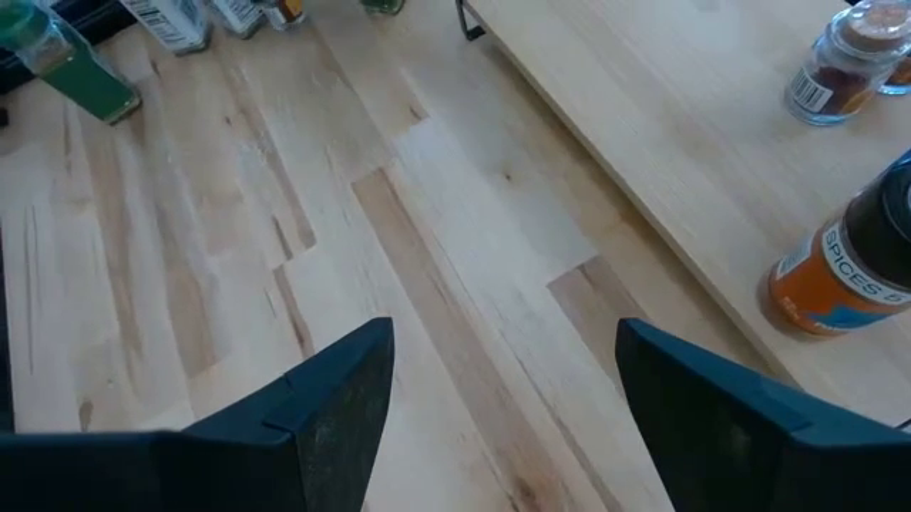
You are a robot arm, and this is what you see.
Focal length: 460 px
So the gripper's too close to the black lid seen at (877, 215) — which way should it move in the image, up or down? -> down
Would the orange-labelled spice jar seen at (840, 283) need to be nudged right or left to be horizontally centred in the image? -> left
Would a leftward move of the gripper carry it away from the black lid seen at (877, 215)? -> yes
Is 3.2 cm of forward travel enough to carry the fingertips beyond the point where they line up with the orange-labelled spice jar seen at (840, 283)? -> no
